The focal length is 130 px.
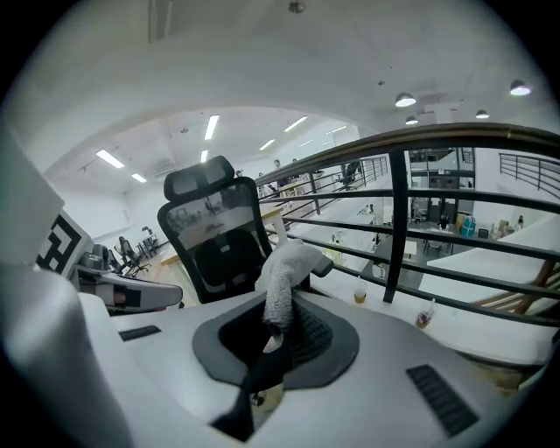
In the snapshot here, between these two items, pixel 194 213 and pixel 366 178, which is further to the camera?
pixel 366 178

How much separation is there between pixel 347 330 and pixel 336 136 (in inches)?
210.64

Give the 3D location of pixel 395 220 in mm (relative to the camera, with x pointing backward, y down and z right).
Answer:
(-458, -21, 483)

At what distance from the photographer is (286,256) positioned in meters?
0.12

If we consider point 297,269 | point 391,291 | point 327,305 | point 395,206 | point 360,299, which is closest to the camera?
point 327,305

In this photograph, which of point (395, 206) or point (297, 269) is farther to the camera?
point (395, 206)

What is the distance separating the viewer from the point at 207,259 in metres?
0.58

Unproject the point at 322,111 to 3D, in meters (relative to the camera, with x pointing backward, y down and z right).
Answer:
(-2.210, -2.411, 0.877)

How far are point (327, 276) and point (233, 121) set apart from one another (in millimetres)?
4231

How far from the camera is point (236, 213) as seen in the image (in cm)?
64.8

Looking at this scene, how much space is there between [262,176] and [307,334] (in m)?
1.19

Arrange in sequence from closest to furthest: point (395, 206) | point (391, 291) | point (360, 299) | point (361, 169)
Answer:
point (395, 206) < point (391, 291) < point (360, 299) < point (361, 169)

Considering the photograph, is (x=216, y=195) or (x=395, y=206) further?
(x=216, y=195)

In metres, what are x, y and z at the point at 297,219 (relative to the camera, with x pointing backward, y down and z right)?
(-1.017, -0.051, 0.126)

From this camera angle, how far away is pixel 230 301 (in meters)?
0.08

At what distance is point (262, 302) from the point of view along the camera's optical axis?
0.08 metres

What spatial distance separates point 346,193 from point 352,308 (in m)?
0.65

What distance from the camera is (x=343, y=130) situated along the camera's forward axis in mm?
3646

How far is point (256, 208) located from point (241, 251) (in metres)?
0.23

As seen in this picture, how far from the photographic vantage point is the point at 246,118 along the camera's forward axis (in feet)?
10.13

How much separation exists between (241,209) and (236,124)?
157.16 inches

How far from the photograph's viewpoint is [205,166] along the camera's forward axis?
1.964 ft

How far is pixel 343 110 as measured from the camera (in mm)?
2458
